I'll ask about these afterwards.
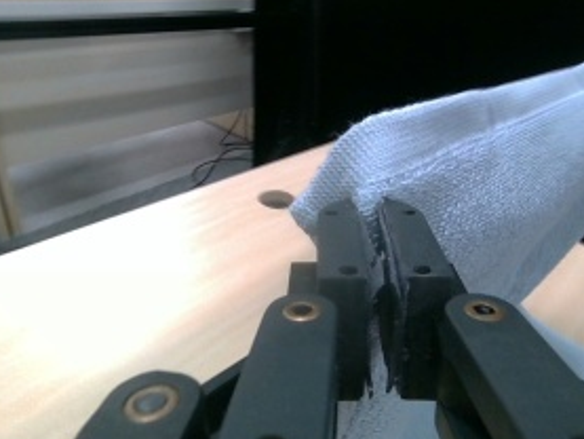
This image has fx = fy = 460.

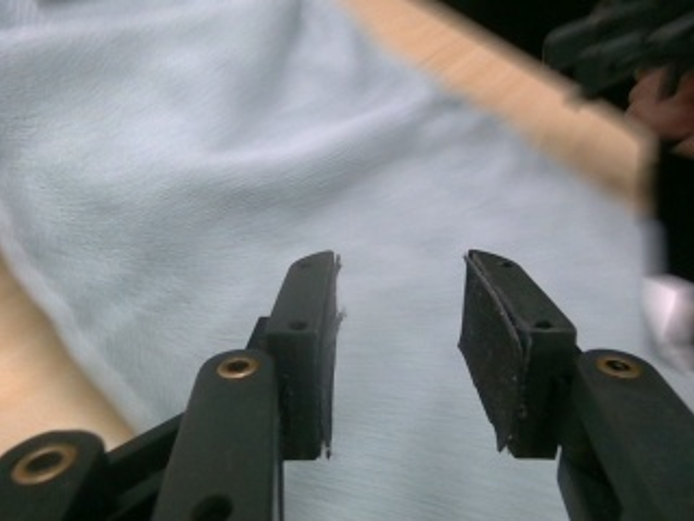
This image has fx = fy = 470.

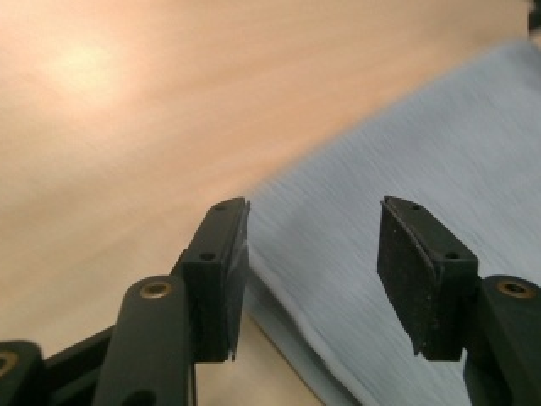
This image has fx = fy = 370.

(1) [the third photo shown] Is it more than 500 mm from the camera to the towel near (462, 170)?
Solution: No
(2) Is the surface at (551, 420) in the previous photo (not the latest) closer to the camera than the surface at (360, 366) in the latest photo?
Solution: Yes
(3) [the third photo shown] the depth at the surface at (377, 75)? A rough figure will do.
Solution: 277 mm
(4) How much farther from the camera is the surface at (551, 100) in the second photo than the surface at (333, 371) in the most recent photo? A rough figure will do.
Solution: 319 mm
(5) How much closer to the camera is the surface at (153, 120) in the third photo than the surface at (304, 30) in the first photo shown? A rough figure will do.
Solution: 1334 mm
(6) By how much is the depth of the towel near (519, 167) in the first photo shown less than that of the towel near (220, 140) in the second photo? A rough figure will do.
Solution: 61 mm
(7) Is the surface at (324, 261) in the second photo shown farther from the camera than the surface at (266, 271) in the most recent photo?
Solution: No
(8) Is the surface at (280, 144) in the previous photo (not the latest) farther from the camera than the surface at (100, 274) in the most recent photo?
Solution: Yes
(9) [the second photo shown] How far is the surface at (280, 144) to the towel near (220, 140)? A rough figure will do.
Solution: 33 mm
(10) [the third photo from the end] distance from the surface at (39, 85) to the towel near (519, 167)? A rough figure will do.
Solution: 1555 mm
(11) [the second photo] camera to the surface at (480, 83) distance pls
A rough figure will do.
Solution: 418 mm
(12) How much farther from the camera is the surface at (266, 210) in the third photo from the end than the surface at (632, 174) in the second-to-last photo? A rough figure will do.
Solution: 185 mm
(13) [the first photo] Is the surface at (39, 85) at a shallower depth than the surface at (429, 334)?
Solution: No
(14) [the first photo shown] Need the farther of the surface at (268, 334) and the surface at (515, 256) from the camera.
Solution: The surface at (515, 256)
